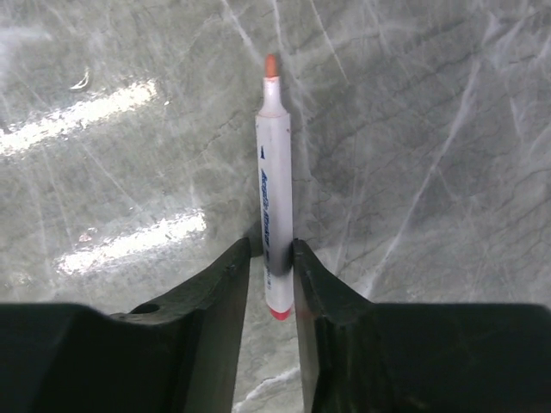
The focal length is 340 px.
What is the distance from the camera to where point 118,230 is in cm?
14.3

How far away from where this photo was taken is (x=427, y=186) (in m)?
0.14

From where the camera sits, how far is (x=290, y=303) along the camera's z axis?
0.510 feet

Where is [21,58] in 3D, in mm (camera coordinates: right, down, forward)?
(-89, -50, 114)

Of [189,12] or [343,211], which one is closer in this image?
[189,12]

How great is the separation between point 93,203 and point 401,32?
13.6 centimetres

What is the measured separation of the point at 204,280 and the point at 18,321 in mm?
62

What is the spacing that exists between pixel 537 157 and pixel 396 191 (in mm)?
62

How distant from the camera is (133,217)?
141 mm

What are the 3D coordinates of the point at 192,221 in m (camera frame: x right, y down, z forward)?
(-0.038, 0.007, 0.144)

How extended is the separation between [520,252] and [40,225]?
0.719 feet

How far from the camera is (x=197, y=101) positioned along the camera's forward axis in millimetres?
124

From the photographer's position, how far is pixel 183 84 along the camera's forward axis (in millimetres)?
122

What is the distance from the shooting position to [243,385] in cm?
18.7

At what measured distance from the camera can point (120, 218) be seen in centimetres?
14.1

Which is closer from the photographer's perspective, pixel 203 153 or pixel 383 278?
pixel 203 153

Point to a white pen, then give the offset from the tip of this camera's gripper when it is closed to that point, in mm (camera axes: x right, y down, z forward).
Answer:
(275, 197), offset (3, -21, -18)

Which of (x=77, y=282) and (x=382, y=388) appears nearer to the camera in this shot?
(x=382, y=388)
